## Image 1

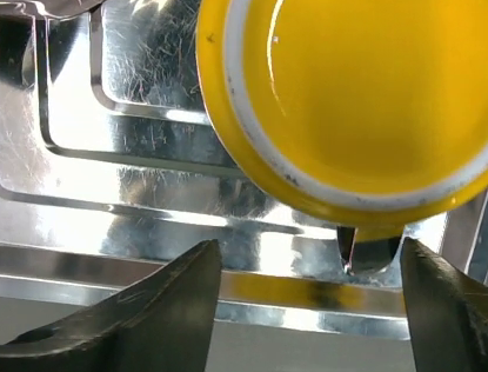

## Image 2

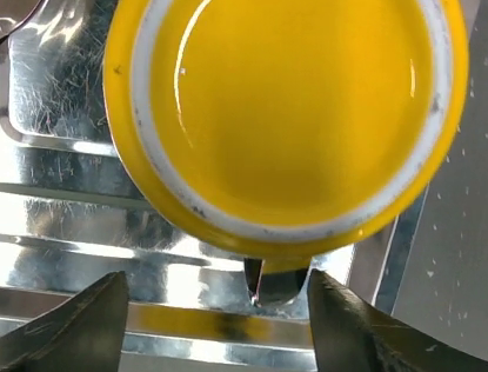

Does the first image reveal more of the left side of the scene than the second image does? Yes
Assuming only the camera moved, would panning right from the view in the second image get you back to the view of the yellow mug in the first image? No
